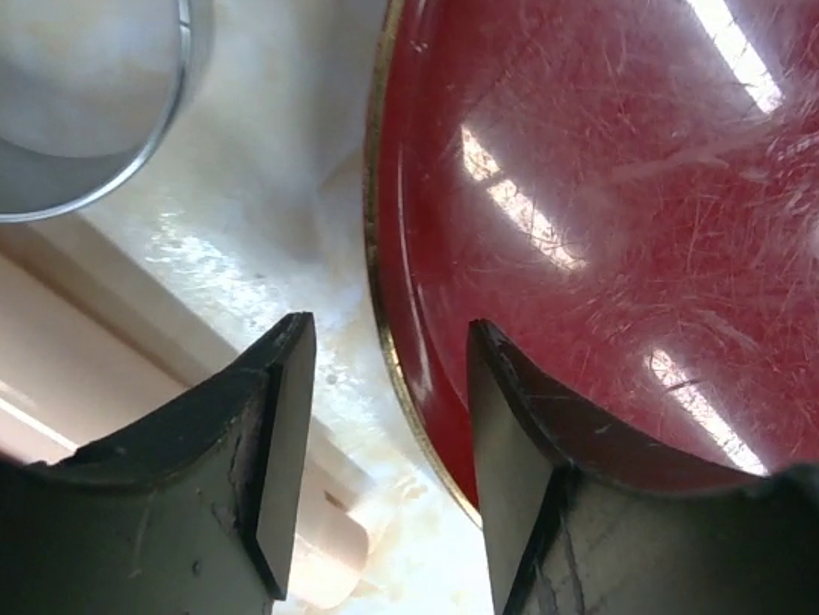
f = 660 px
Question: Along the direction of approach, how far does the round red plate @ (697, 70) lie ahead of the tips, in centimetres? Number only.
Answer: 4.6

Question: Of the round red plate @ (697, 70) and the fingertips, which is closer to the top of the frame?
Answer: The round red plate @ (697, 70).

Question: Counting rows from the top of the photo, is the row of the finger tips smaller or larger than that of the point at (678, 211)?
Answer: Larger.

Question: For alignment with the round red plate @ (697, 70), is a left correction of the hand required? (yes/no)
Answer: No.

